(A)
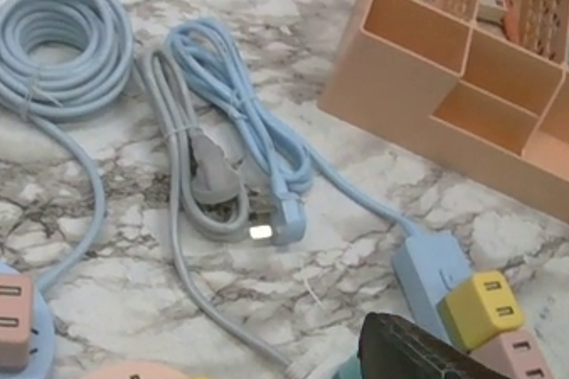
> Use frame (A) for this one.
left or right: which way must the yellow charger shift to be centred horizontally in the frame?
Left.
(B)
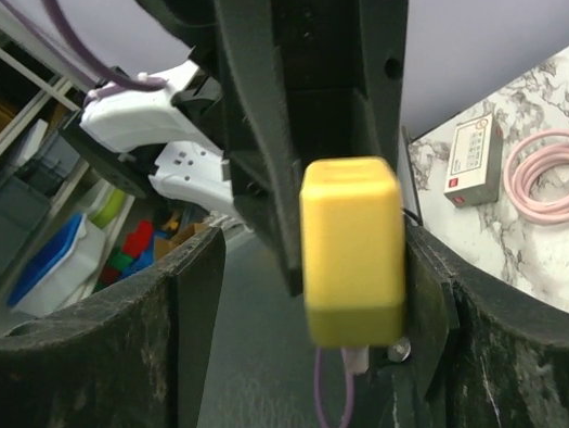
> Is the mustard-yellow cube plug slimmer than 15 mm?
No.
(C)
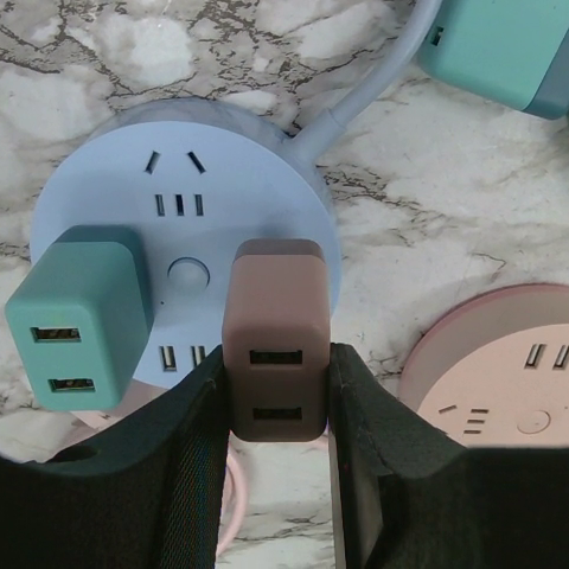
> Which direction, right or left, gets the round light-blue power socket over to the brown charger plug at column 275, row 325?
Right.
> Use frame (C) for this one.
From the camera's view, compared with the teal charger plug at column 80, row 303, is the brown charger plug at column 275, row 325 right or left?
Right.
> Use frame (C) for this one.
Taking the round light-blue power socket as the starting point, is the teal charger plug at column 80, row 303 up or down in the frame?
Down.
